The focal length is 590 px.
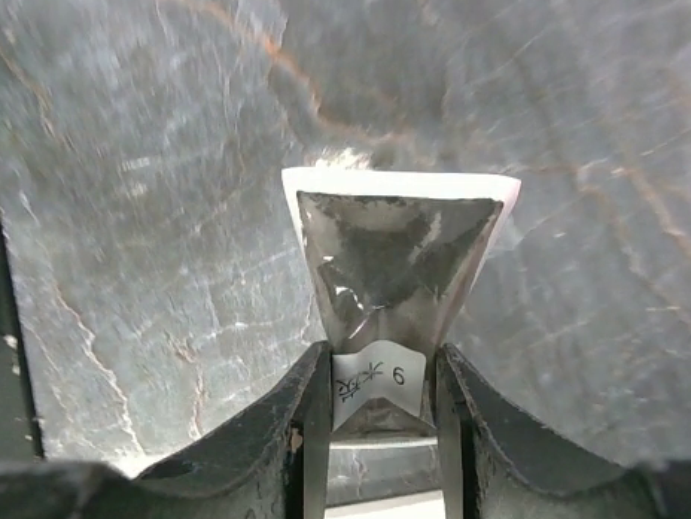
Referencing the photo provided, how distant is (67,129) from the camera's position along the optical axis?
25.0cm

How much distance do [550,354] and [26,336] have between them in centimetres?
22.0

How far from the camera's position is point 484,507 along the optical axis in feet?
0.233

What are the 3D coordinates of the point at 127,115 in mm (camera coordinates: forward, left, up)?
(249, 89, 59)

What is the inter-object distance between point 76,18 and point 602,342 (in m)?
0.257

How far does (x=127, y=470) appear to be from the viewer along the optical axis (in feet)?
0.813

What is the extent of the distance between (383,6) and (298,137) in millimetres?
65

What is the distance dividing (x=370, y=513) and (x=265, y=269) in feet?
0.358

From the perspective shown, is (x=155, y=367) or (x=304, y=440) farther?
(x=155, y=367)

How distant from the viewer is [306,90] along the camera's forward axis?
0.246m

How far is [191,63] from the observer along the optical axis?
248 millimetres

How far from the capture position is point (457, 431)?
0.096 metres

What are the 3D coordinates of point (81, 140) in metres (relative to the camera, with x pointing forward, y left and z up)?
(0.250, 0.108, 0.048)

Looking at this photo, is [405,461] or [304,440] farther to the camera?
[405,461]

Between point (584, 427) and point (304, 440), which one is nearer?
point (304, 440)

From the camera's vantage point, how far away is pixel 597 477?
64 mm

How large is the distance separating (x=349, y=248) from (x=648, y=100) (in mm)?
172

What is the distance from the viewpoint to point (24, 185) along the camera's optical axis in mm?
251

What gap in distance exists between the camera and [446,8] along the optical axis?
244 millimetres

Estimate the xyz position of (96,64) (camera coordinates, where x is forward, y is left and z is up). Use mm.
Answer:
(250, 102, 79)

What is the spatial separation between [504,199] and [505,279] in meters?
0.106
